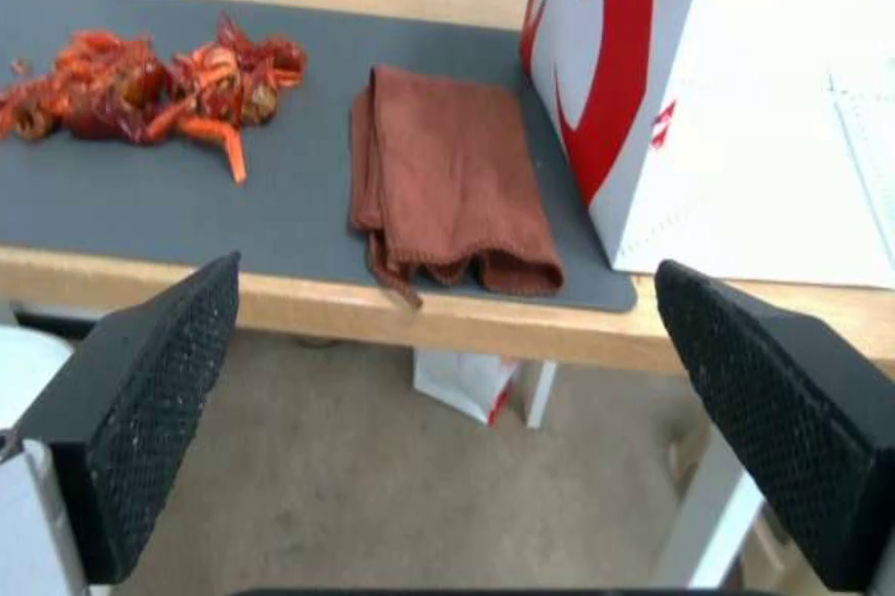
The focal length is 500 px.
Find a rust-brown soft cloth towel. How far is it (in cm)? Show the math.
Location: (444, 193)
Edges: (352, 190), (533, 173)
Size in pixels = sqrt((533 - 352)**2 + (190 - 173)**2) = 182 px
Actual size ~ 12.9 cm
Depth = focal length * actual size / size in pixels = 500 * 12.9 / 182 = 35.4 cm
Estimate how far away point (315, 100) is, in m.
0.435
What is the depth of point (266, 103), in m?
0.393
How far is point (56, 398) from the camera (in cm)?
7.6
